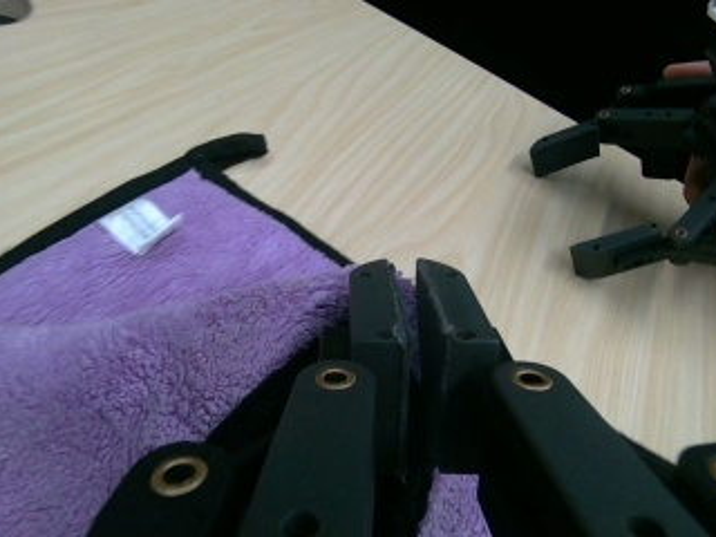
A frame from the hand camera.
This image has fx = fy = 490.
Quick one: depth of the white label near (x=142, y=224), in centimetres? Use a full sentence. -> The range from the camera to the white label near (x=142, y=224) is 18.6 centimetres.
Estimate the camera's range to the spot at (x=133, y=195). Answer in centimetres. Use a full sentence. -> The estimated depth of the spot at (x=133, y=195) from the camera is 19.8 centimetres.
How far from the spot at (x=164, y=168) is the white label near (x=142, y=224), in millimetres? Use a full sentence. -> Measured in 3D, the distance from the white label near (x=142, y=224) to the spot at (x=164, y=168) is 36 millimetres.
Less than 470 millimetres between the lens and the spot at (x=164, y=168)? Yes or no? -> Yes.
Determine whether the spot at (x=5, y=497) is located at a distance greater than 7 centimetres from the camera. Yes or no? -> Yes.
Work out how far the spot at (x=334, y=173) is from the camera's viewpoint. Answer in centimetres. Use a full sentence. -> The distance from the camera to the spot at (x=334, y=173) is 25.0 centimetres.
